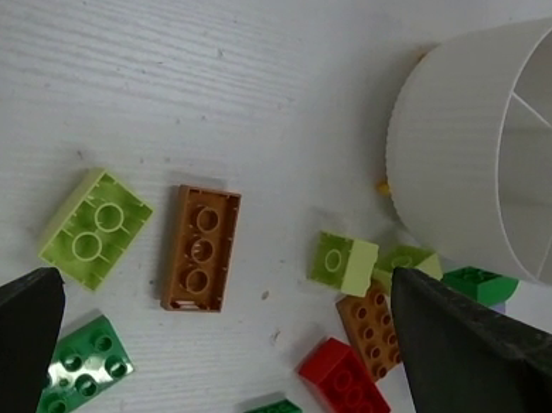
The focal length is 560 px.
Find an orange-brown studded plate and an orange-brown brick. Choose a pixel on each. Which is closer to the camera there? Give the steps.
Orange-brown studded plate: pixel (207, 212), depth: about 28.8 cm
Orange-brown brick: pixel (364, 314), depth: about 34.9 cm
Depths: 28.8 < 34.9
Closer: orange-brown studded plate
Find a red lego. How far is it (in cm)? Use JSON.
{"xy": [333, 371], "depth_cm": 33.3}
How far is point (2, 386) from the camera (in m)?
0.115
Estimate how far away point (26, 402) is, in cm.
12.7
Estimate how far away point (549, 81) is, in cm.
32.5
